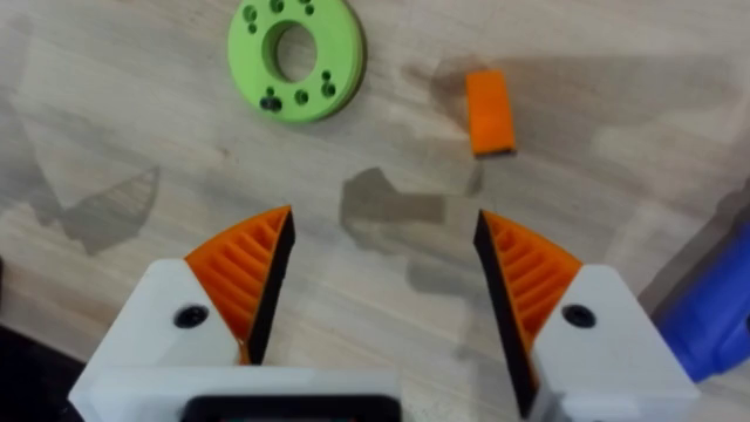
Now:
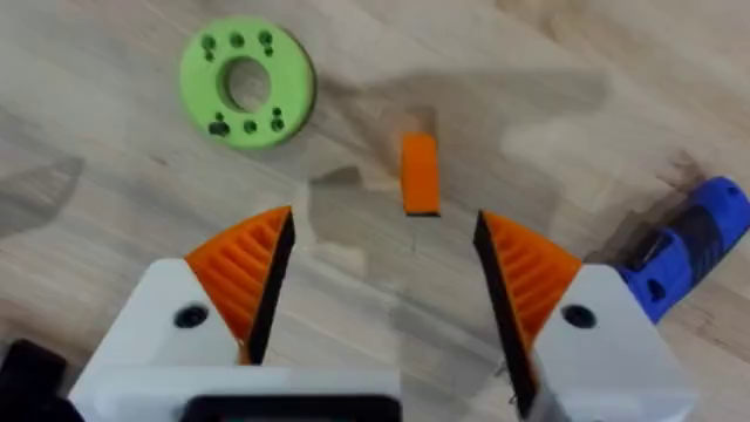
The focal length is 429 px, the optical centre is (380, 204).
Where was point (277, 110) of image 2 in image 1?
[326, 74]
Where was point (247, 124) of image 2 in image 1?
[299, 95]
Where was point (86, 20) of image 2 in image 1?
[142, 21]
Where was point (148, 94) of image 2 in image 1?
[204, 84]
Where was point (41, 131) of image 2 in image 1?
[119, 138]
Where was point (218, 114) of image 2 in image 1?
[269, 89]
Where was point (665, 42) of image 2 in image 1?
out of view
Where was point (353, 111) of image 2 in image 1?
[411, 63]
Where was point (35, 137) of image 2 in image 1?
[115, 144]
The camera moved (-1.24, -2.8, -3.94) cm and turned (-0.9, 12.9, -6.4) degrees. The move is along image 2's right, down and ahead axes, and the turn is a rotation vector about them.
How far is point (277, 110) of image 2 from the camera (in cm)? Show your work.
Same point in image 1: (326, 74)
Lens distortion: small
With the camera's turn undone = (326, 74) rotated by (0.9, -12.9, 6.4) degrees = (239, 48)
Shift in y = 48 - 110 = -62 px
Pixels from centre = 48 - 204 = -156 px
Depth = (focal length * move down - pixels from centre * move ahead) / shift = (429 * (-2.8) - (-156) * (-3.94)) / (-62) = (-1201.2 - 614.64) / (-62) = -1815.84 / (-62) = 29.3 cm
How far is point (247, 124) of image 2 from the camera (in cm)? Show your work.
Same point in image 1: (299, 95)
Lens distortion: small
With the camera's turn undone = (299, 95) rotated by (0.9, -12.9, 6.4) degrees = (207, 65)
Shift in y = 65 - 124 = -59 px
Pixels from centre = 65 - 204 = -139 px
Depth = (focal length * move down - pixels from centre * move ahead) / shift = (429 * (-2.8) - (-139) * (-3.94)) / (-59) = (-1201.2 - 547.66) / (-59) = -1748.86 / (-59) = 29.6 cm
